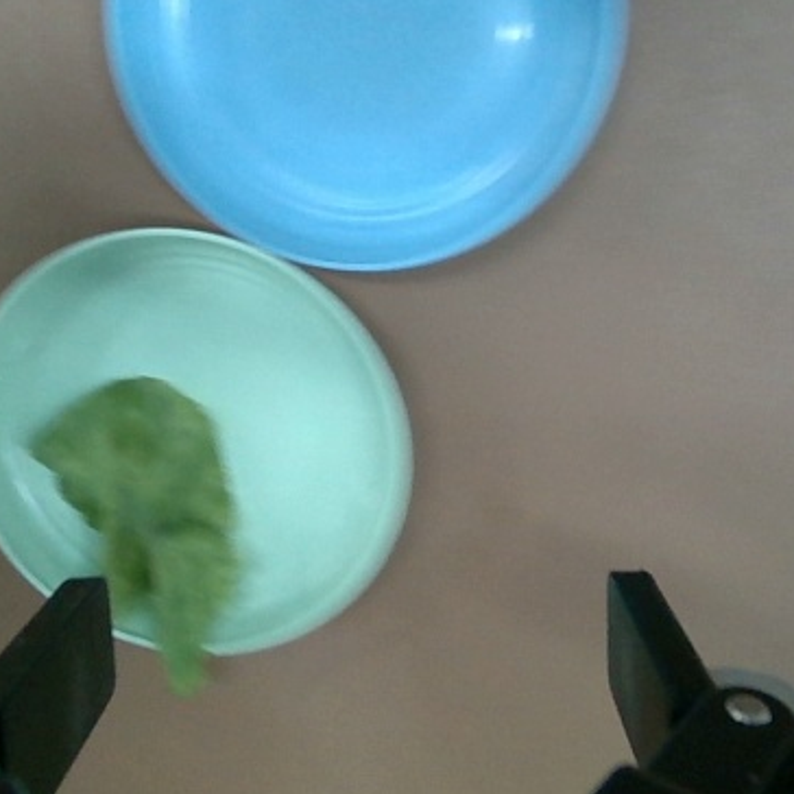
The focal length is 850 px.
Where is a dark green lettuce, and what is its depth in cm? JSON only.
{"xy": [149, 504], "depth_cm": 36.8}
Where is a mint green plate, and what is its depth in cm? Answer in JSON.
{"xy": [315, 382], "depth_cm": 36.6}
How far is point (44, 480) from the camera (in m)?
0.38
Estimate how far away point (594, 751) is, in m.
0.40
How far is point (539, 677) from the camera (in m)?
0.40
